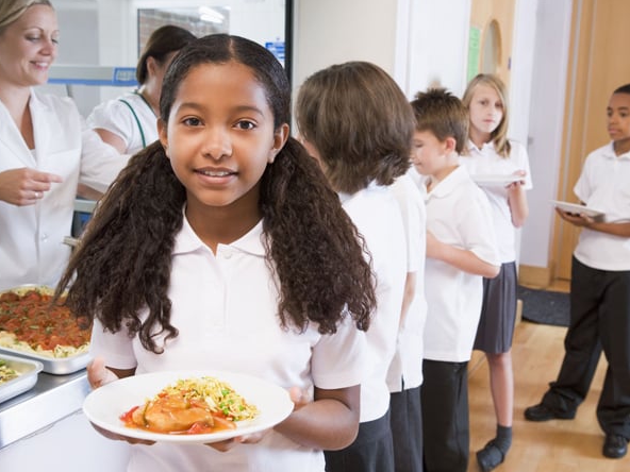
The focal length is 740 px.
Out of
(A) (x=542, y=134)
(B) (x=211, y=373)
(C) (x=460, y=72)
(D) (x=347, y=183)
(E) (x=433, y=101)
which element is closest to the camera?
(B) (x=211, y=373)

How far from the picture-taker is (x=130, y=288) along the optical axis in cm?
103

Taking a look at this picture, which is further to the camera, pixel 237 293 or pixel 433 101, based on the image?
pixel 433 101

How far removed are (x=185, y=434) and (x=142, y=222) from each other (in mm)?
340

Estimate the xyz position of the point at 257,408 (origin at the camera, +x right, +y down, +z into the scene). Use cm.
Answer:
(-7, 22, 93)

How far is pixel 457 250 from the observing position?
7.50 ft

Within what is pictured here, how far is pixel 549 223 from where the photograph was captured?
5.82m

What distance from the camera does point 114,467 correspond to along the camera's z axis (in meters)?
1.70

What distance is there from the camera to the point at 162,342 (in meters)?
1.04

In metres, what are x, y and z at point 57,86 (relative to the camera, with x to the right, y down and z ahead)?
(-0.91, -0.53, 2.62)

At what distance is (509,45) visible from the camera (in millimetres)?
4142

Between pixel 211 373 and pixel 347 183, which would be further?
pixel 347 183

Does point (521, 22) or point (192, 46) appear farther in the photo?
point (521, 22)

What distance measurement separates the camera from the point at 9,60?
1907 mm

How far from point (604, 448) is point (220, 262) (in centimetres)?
255

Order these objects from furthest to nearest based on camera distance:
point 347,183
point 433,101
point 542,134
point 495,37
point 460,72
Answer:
point 542,134, point 495,37, point 460,72, point 433,101, point 347,183

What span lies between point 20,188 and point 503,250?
1.91 m

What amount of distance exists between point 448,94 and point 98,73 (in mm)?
1301

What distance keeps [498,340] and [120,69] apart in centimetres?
179

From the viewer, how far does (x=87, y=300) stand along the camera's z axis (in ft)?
3.48

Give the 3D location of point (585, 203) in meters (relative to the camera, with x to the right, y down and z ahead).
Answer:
(1.22, -0.15, 3.32)

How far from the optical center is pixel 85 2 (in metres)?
2.65

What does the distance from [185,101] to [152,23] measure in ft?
6.62
